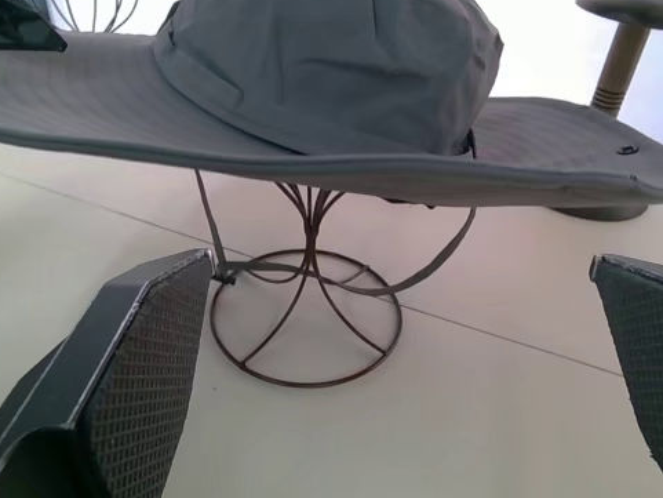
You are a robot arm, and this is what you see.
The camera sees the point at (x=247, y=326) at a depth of 37.7 cm.
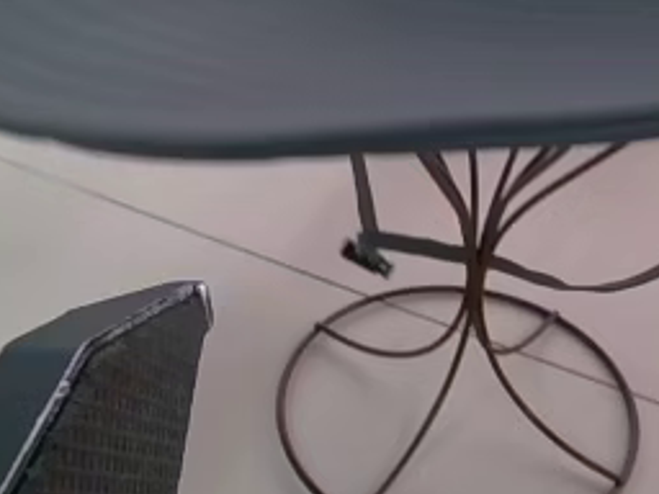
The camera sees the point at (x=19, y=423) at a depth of 7.1 cm.
